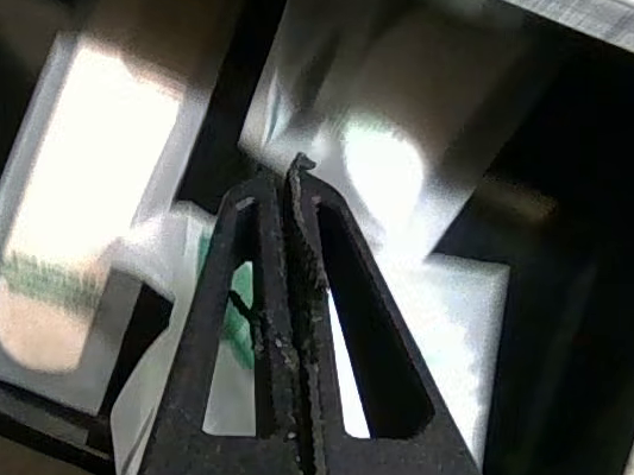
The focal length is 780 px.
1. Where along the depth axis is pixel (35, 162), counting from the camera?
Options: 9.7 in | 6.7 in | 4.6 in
6.7 in
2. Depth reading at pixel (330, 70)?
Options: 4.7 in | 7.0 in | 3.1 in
7.0 in
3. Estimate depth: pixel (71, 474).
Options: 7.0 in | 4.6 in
7.0 in
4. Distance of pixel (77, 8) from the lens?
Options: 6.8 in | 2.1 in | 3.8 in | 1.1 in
6.8 in
